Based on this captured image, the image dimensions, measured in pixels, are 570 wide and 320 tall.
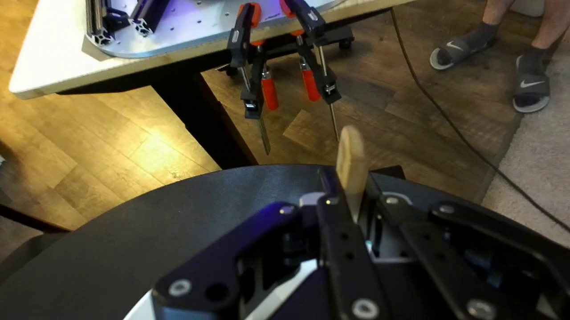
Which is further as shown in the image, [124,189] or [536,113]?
[124,189]

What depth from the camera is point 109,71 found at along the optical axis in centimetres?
45.9

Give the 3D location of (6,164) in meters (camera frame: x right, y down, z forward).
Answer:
(-1.404, 0.017, 1.636)

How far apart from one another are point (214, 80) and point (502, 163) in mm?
1310

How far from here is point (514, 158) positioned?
3.860 ft

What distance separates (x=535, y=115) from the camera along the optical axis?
123.7cm

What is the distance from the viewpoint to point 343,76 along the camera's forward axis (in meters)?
1.508

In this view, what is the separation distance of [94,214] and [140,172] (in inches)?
10.05

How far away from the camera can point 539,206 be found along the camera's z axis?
1.088 meters

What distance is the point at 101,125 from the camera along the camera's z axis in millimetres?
1638

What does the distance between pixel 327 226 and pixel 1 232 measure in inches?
74.70

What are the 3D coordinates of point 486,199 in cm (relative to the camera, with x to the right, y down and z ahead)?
(69.0, 13.5, 112.8)

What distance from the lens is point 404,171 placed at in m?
1.233

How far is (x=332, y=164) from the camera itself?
51.33 inches

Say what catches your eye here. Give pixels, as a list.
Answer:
- handle (352, 160)

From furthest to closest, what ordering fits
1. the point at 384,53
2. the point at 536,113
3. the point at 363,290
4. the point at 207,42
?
1. the point at 384,53
2. the point at 536,113
3. the point at 207,42
4. the point at 363,290

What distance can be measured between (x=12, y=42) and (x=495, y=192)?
2826 mm

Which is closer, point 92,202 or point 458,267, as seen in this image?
point 458,267
